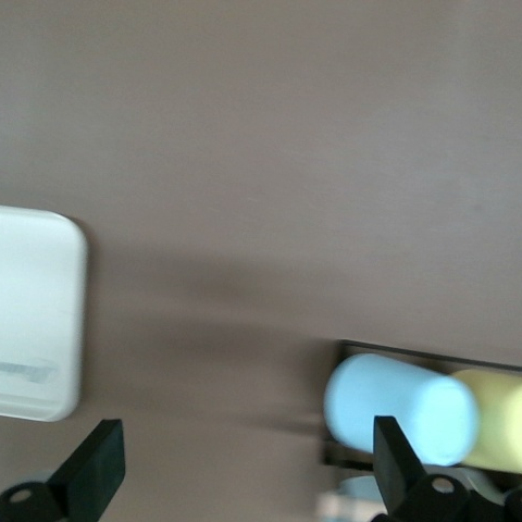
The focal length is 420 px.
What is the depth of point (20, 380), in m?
0.45
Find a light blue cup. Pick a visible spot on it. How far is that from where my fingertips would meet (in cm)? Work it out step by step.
Where the fingertips would meet: at (250, 425), depth: about 16.4 cm
Light blue cup: at (432, 405), depth: about 27.5 cm
Ahead = object depth - fingertip depth = 27.5 - 16.4 = 11.1 cm
Right of the fingertips: about 11.2 cm
Down from the fingertips: about 2.9 cm
Straight-line distance = sqrt(ahead^2 + right^2 + down^2) = sqrt(11.1^2 + 11.2^2 + 2.9^2) = 16.0 cm
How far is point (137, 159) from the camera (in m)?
0.42
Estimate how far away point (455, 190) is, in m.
0.41
